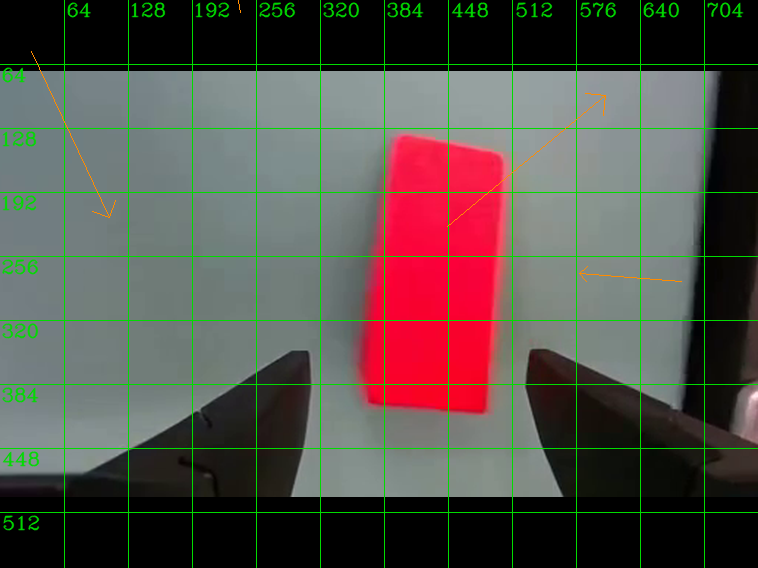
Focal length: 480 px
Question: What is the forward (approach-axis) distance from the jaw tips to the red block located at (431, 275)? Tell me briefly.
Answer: Looks like 0.022 m.

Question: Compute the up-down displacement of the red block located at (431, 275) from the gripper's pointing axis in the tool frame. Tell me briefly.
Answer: Just 0.017 m up.

